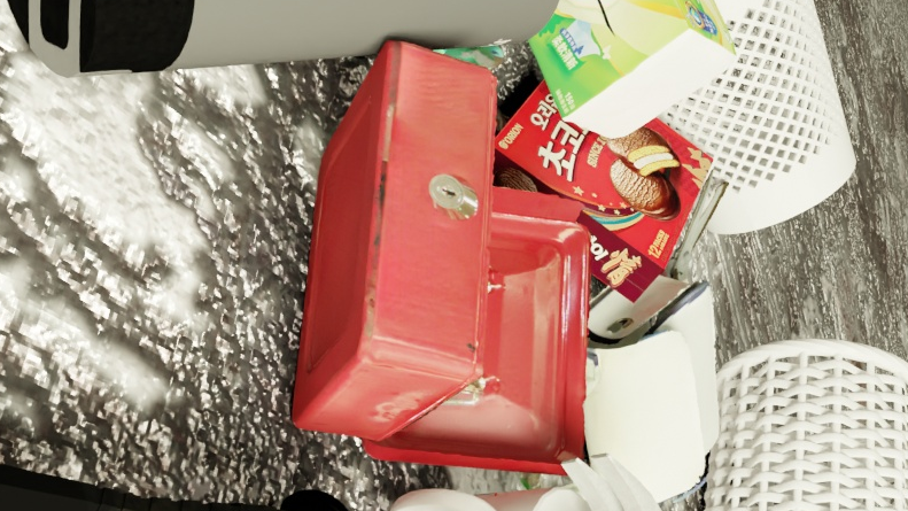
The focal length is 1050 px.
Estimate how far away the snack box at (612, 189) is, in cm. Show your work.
Edges: (501, 104), (680, 237)
Real size ≈ 15.3 cm
Apparent size = √((680 - 501)² + (237 - 104)²) = 223 px
Distance from the camera = focal length · real size / apparent size = 1050 · 15.3 / 223 = 72.0 cm
